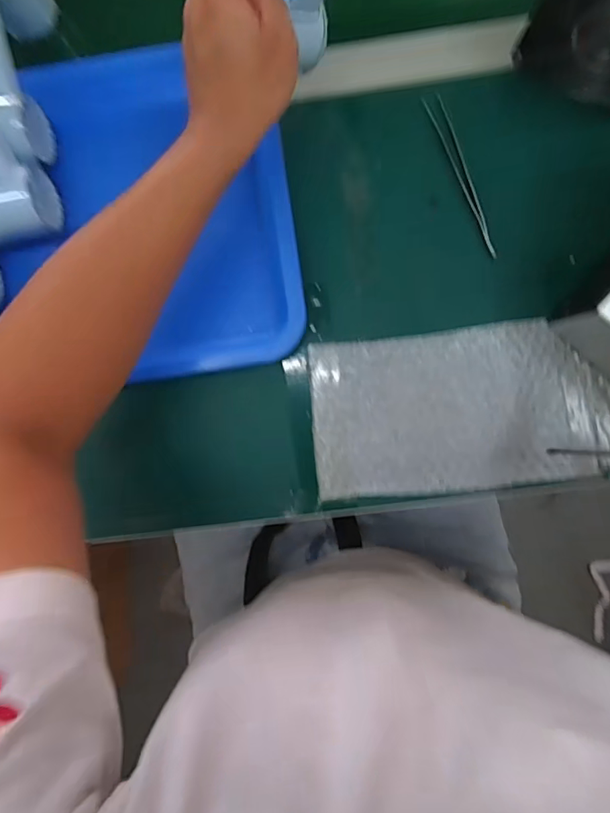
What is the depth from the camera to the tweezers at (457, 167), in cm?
40.2
